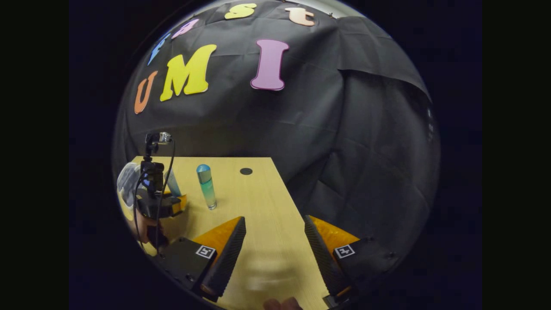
Q: Tell me how far into the scene the spot at pixel 240,101 sits, measured from the camera. (in centimeters)
A: 61.2 centimeters
Q: Tell me how far into the scene the spot at pixel 184,243 sits, measured from the camera. (in centimeters)
A: 7.1 centimeters
Q: Tell me how far into the scene the spot at pixel 165,223 sits, measured from the camera. (in centimeters)
A: 28.7 centimeters
Q: Tell me how far into the scene the spot at pixel 205,241 sits, measured from the camera. (in centimeters)
A: 8.8 centimeters
Q: Tell me how far into the scene the spot at pixel 347,159 sits, measured from the camera. (in centimeters)
A: 74.3 centimeters
Q: Tell me how far into the scene the spot at pixel 230,150 sits, measured from the camera. (in centimeters)
A: 74.5 centimeters
Q: Estimate how far from the lens the spot at pixel 320,83 is. (in centimeters)
A: 64.0 centimeters
